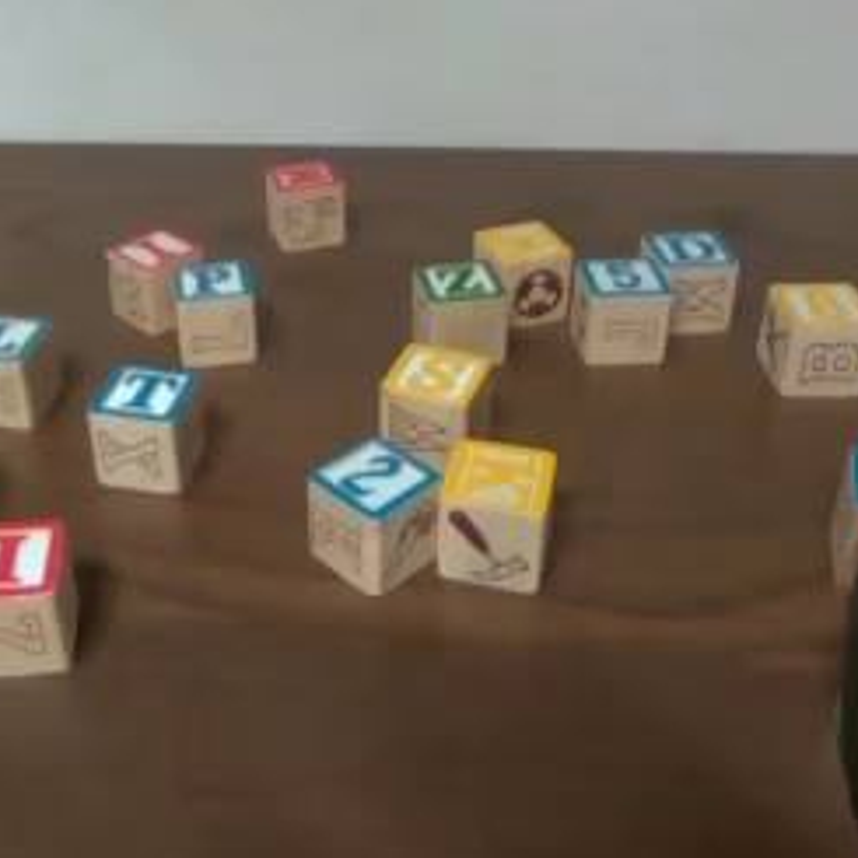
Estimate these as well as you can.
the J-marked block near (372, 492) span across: 3.6 cm
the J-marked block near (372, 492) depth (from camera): 32.3 cm
